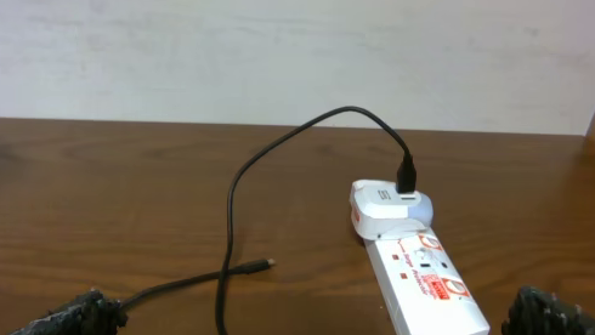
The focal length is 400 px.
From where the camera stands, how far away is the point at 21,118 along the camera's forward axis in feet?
1.911

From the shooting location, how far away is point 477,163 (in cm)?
55.1

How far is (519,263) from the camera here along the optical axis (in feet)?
1.186

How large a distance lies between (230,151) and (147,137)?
122 millimetres

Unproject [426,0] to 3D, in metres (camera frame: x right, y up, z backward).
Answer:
(0.180, 0.232, -0.553)

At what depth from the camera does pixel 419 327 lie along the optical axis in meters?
0.259

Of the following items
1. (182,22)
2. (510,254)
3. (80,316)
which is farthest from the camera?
(182,22)

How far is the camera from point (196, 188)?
443mm

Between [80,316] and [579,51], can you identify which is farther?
[579,51]

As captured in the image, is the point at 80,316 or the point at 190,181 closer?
the point at 80,316

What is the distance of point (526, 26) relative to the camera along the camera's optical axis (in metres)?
0.582

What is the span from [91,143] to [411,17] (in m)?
0.471

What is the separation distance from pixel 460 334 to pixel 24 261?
0.351 metres

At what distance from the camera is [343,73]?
59.0 centimetres

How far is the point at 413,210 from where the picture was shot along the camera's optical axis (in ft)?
1.118

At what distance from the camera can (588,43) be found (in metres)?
0.599

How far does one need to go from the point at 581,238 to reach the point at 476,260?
0.138 meters

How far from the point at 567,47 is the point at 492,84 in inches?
4.74

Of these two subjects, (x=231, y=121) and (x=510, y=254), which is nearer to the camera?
(x=510, y=254)

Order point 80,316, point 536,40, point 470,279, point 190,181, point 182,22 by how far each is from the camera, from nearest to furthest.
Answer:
1. point 80,316
2. point 470,279
3. point 190,181
4. point 182,22
5. point 536,40

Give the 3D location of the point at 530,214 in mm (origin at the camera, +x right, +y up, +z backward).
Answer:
(264, -53, -439)

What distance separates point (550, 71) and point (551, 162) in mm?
153

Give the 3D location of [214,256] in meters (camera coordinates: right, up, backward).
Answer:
(-0.074, -0.079, -0.347)
